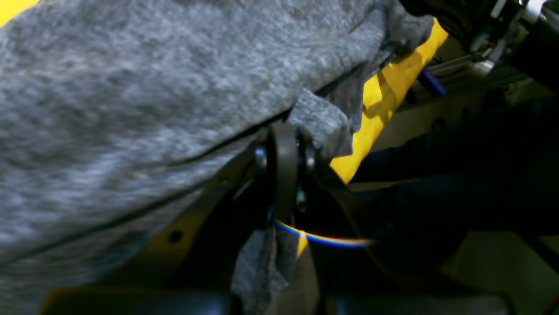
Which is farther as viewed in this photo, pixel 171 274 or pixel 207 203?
pixel 207 203

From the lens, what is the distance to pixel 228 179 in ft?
0.284

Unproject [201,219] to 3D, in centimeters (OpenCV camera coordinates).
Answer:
(-2.4, 1.7, 6.8)

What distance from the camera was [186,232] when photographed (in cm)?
6.3

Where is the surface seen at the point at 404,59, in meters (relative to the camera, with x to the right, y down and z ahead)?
(0.142, -0.119, 0.279)

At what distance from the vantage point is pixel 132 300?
1.47 inches

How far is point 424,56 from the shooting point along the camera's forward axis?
0.301 meters

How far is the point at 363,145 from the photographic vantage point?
0.231 m

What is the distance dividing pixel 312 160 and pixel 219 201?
0.040 meters

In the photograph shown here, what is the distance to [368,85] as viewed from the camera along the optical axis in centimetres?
24.6

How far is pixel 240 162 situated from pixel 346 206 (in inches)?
1.76

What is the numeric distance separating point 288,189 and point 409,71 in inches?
10.61

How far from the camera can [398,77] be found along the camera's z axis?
27.4 centimetres

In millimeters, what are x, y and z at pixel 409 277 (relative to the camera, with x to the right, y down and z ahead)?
(27, 25, 51)

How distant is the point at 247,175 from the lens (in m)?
0.091

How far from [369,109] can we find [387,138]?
1.271 meters

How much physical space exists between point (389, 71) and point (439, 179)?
537mm

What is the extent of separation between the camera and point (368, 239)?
6.2 centimetres
